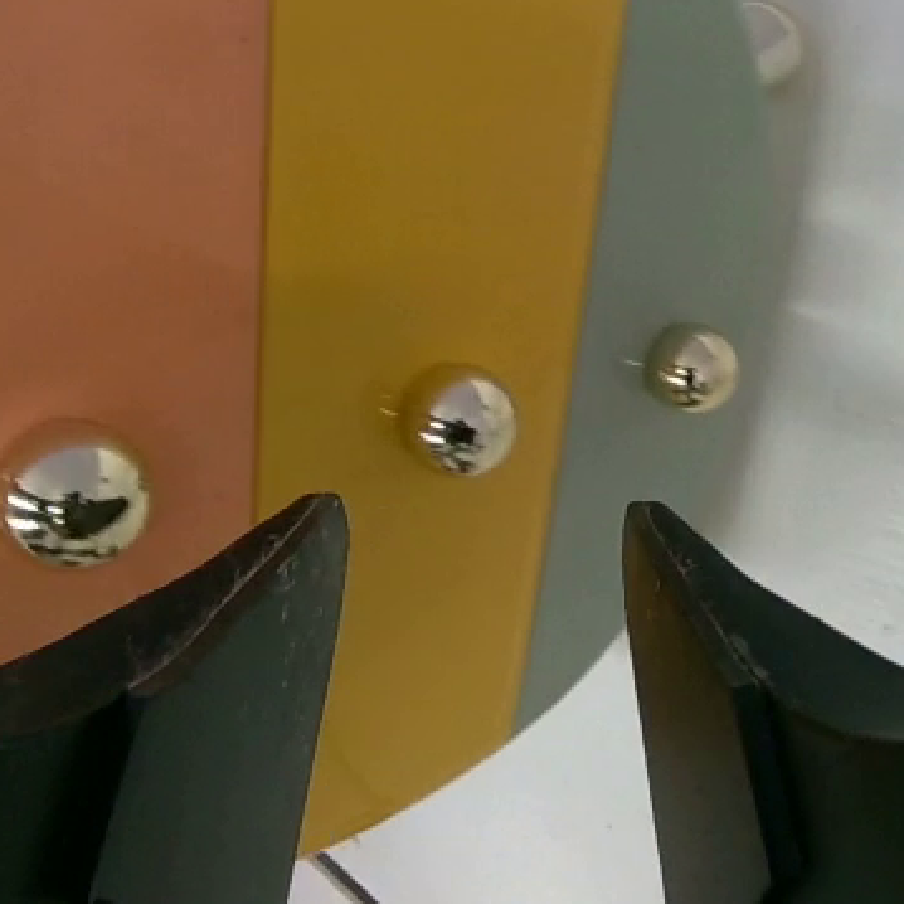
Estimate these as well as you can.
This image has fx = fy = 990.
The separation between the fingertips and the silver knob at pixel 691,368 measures 10.7 cm.
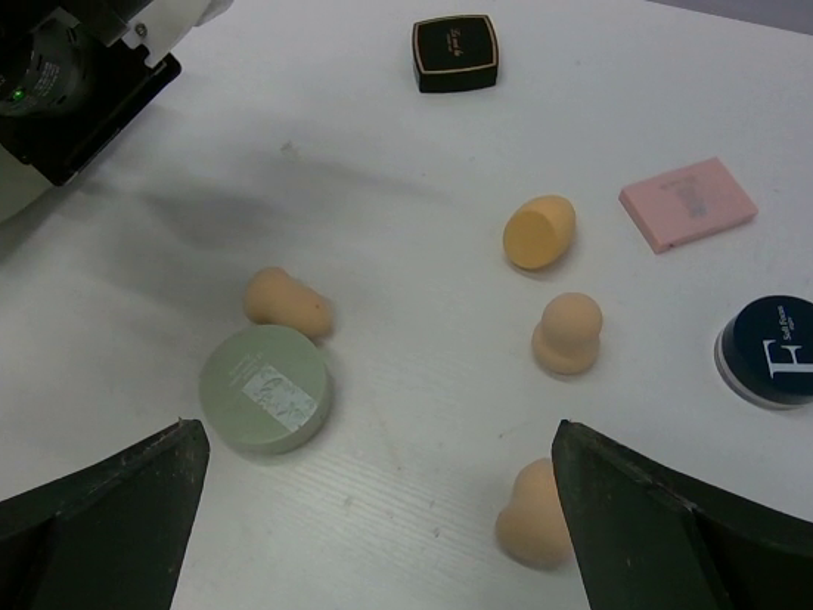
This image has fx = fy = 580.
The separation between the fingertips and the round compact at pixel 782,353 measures 28.8 cm.
